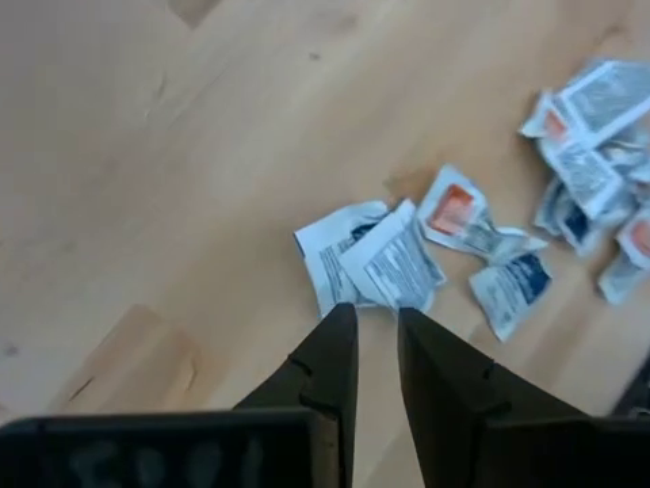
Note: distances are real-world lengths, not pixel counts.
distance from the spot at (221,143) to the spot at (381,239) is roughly 2.7 in
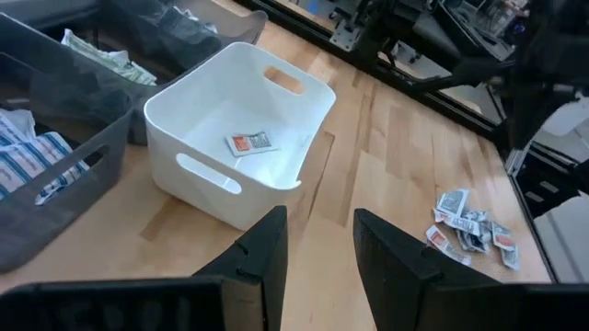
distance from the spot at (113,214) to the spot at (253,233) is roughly 8.5 in
